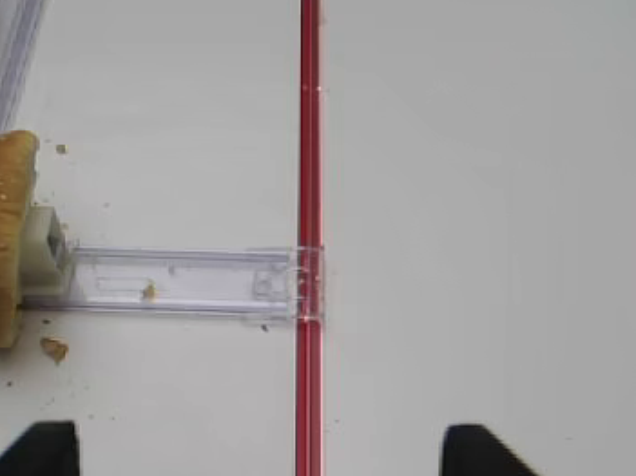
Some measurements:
Tell me how far into the scene the spot at [145, 379] sits, measured from the camera. (Unit: inches) Return JSON.
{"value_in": 14.7}

How far off is the spot at [394, 357] from whoever took this picture? (Unit: inches) Return JSON.
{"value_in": 15.2}

Camera distance of the spot at [321, 328]? (Unit: inches) Return JSON.
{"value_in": 15.5}

Work out how far the spot at [236, 154] is from the camera's viewpoint. (Unit: inches) Return JSON.
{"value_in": 17.8}

Give the depth of the spot at [104, 375] relative to the camera. (Unit: inches) Return JSON.
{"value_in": 14.6}

What's the depth of the spot at [365, 323] in this frame? (Unit: inches) Return JSON.
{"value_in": 15.6}

What's the distance to the spot at [528, 449] from the camera position? (Unit: inches) Return JSON.
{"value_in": 14.4}

Between the spot at [145, 379] and the spot at [236, 154], how far is it? (Unit: inches) Return JSON.
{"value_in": 5.3}

